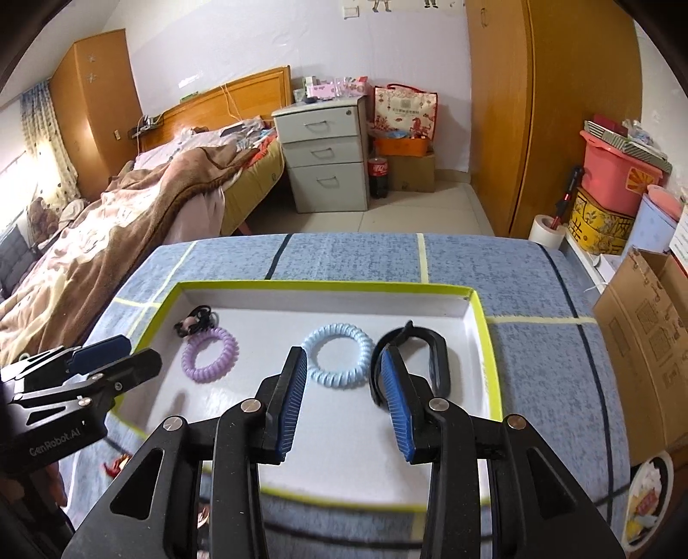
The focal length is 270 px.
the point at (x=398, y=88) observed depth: 1096 mm
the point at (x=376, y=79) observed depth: 1143 mm
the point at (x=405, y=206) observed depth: 1313 mm
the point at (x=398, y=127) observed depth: 1199 mm
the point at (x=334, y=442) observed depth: 146 mm
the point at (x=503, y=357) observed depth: 169 mm
